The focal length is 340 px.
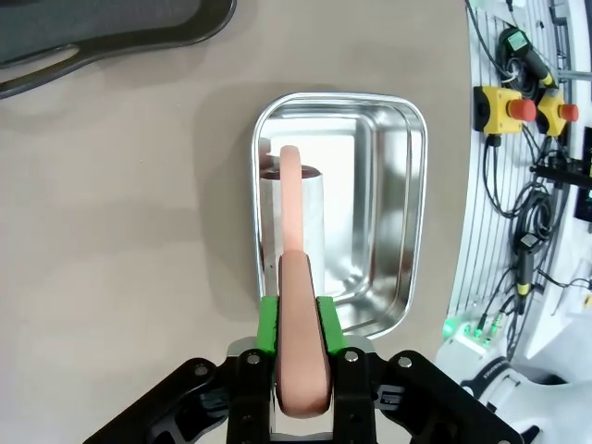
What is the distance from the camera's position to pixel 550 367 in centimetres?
203.0

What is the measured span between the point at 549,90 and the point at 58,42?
2.654ft

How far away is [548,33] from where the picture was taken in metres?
0.536

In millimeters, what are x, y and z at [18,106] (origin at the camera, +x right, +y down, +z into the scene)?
(-189, -82, 162)

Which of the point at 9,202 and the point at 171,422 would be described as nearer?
the point at 171,422

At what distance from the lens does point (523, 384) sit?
465 mm

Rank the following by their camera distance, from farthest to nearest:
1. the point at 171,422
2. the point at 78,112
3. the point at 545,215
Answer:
the point at 545,215 → the point at 78,112 → the point at 171,422

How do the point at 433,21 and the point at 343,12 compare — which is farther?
the point at 433,21

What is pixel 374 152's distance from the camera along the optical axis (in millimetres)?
267

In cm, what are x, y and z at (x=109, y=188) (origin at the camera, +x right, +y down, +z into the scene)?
(-12.7, -2.7, 20.5)

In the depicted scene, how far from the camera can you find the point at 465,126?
1.001 ft

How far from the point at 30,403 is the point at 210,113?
0.314m

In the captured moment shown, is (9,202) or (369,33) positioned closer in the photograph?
(9,202)

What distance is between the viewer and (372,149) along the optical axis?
267mm

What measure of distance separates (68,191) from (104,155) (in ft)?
0.120

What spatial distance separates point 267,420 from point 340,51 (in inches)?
9.84

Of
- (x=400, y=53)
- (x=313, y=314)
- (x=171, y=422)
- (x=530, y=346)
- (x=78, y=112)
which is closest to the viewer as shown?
(x=171, y=422)

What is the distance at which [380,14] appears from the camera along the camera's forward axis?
23.8cm

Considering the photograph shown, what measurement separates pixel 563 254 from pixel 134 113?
39.32 inches

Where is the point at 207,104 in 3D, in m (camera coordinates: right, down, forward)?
(-0.060, -0.084, 0.215)

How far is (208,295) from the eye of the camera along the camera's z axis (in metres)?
0.256

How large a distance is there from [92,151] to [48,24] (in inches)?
3.90

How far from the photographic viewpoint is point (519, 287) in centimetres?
66.8
